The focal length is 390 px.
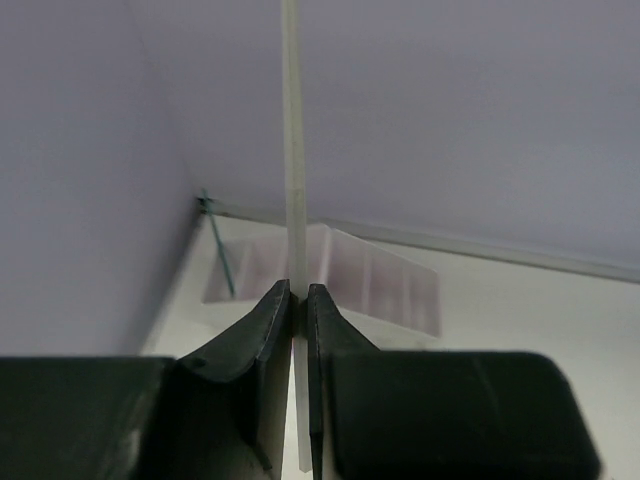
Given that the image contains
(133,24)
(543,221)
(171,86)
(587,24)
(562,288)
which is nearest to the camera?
(587,24)

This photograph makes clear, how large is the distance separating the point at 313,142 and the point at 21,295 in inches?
13.61

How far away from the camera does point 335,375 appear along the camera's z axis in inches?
1.56

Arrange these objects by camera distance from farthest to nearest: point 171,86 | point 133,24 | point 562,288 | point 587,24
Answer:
point 562,288, point 171,86, point 133,24, point 587,24

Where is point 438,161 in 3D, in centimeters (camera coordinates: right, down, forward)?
(15.1, -10.4, 48.1)

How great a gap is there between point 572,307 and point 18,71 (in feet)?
2.215

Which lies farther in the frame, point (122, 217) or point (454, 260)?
point (454, 260)

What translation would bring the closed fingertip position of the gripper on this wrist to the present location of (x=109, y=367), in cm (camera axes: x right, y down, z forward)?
(-1.3, -0.6, -11.5)

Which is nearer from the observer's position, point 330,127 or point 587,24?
point 587,24

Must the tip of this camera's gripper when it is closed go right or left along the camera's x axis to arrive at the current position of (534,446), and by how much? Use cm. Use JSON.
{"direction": "right", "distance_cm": 2.2}

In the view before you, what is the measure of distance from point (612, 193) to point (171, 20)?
1.768 ft

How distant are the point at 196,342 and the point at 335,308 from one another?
1.483ft

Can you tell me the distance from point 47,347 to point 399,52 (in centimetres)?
43.2

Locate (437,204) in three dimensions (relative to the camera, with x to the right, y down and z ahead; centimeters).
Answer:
(16.9, -5.8, 54.5)

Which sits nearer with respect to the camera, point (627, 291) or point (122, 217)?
point (122, 217)

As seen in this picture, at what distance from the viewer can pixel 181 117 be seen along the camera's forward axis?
506 mm

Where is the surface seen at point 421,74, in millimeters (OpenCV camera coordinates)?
(107, -174, 393)

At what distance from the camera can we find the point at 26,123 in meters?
0.294

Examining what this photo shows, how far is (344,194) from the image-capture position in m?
0.568

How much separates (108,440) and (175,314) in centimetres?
54.9

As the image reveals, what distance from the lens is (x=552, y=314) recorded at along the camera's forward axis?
544 mm

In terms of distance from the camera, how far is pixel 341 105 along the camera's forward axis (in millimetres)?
443

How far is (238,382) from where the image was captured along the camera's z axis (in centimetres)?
6.2

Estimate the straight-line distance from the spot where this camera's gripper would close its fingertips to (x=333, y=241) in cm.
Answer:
30.2

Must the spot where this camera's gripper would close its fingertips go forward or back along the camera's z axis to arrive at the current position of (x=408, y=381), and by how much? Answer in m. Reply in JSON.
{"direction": "back", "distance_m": 0.116}

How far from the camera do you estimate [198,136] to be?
20.91 inches

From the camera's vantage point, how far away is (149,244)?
19.66 inches
